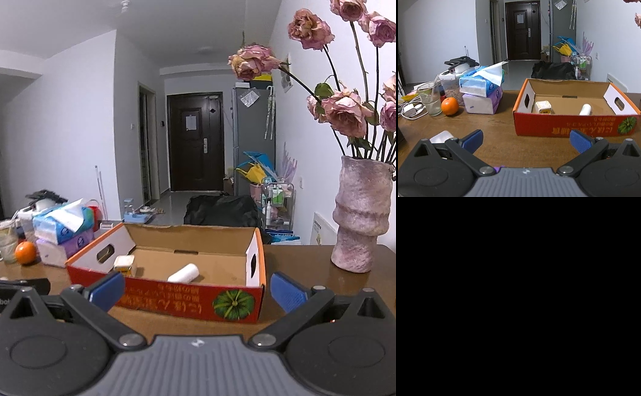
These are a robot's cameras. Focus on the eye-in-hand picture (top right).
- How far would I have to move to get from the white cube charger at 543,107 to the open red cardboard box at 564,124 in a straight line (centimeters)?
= 10.2
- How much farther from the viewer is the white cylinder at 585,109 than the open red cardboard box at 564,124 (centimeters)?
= 7.4
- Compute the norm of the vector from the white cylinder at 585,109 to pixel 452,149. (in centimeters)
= 36.8
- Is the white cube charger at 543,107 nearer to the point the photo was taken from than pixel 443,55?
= Yes.
